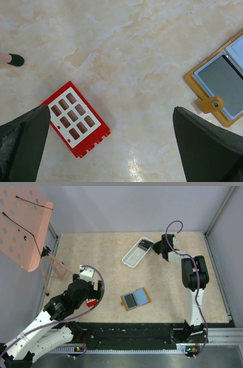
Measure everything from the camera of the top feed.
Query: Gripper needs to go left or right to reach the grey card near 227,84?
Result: right
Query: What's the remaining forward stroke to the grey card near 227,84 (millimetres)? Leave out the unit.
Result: 135
